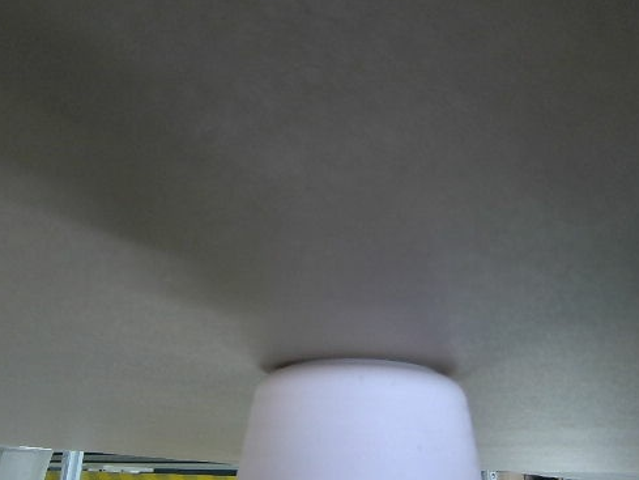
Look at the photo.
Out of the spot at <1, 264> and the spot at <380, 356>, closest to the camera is the spot at <1, 264>.
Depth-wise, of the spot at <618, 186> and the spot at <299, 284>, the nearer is the spot at <618, 186>.
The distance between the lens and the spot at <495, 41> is 0.044m.
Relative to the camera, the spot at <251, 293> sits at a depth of 0.101m.
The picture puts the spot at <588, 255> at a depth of 0.080m.
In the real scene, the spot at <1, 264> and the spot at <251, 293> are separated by 0.038m, point to point.
